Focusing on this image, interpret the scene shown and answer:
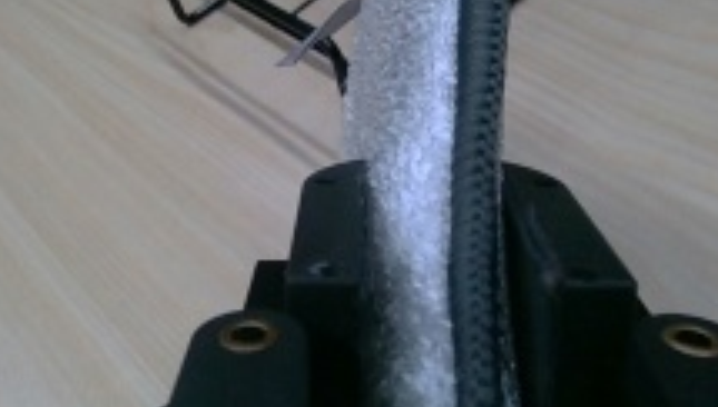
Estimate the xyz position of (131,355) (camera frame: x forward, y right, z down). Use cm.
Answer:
(22.2, -6.9, 4.6)

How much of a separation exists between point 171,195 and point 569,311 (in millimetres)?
204

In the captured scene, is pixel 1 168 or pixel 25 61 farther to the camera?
pixel 25 61

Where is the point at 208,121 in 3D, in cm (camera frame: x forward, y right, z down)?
(27.5, -5.7, -3.1)

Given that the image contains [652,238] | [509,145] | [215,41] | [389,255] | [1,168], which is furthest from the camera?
[215,41]

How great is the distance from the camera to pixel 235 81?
28.6 cm

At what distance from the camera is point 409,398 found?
0.078 metres

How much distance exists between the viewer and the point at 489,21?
0.314 feet

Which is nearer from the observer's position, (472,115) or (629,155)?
(472,115)

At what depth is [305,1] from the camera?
307 mm

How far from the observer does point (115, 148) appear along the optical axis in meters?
0.275

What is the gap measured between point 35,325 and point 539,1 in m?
0.219

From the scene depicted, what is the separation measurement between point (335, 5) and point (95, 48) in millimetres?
106

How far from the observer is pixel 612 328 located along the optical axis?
0.072 metres

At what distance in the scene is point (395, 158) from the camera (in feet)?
0.312

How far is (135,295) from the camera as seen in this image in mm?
234

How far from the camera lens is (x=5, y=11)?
34.0 centimetres

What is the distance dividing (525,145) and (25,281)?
17.5 centimetres

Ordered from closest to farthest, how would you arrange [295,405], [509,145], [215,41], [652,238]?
[295,405] → [652,238] → [509,145] → [215,41]

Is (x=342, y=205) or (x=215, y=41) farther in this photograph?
(x=215, y=41)

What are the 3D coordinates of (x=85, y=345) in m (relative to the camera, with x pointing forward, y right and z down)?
(0.226, -0.085, 0.044)

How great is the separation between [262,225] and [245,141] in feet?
0.129

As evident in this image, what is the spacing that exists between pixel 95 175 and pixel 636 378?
0.236 metres
